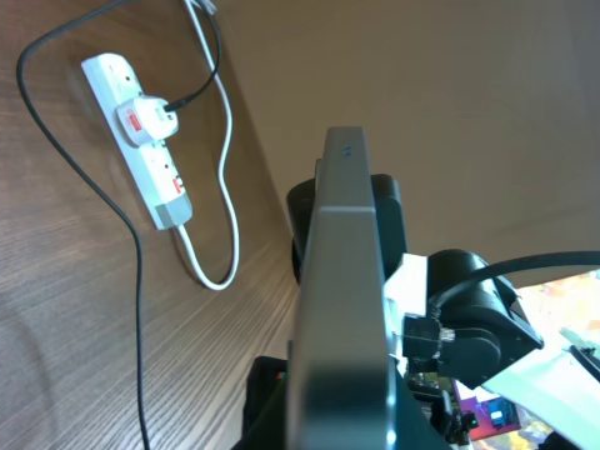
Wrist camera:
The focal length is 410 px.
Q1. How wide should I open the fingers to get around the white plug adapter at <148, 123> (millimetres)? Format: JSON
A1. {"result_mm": 46}

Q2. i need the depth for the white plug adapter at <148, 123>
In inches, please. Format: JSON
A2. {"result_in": 17}

